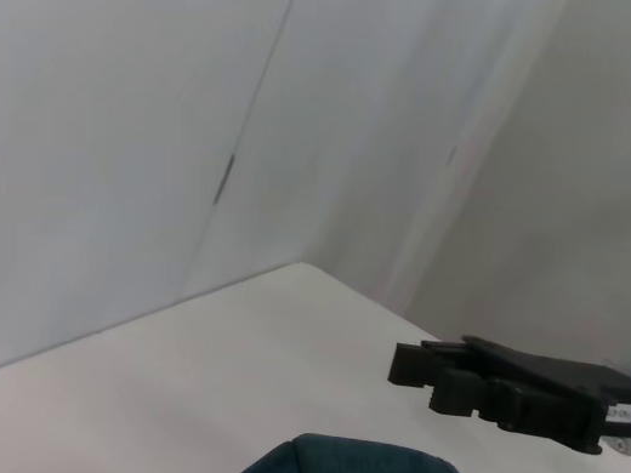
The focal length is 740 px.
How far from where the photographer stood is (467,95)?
3.707 ft

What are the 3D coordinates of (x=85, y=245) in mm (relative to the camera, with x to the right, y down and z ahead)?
(-153, 6, 489)

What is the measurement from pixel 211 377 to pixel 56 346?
121 mm

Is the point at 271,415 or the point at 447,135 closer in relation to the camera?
the point at 271,415

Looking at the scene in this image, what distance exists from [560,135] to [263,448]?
1151 millimetres

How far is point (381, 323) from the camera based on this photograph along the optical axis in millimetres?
834

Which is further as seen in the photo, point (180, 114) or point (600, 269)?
point (600, 269)

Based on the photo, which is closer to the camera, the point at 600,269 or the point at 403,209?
the point at 403,209

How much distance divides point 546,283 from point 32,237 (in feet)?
4.19

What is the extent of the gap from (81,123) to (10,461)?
7.69 inches

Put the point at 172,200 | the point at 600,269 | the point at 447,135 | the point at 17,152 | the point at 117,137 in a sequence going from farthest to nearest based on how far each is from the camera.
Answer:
the point at 600,269
the point at 447,135
the point at 172,200
the point at 117,137
the point at 17,152

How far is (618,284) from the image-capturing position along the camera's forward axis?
1485 mm

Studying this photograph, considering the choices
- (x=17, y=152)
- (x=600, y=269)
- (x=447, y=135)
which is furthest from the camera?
(x=600, y=269)

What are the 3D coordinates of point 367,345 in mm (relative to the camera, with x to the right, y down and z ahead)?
(53, 112, 760)

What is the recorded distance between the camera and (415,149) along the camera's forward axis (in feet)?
3.41

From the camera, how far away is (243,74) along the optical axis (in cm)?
54.6

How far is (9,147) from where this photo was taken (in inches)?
15.15

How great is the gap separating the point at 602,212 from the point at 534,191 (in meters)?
0.13

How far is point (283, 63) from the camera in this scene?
0.59 meters

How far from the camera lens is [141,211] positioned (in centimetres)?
52.4

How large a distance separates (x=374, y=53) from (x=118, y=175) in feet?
1.13

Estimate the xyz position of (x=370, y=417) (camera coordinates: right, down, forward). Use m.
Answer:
(0.047, 0.154, 0.628)

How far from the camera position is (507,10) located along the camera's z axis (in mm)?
1075
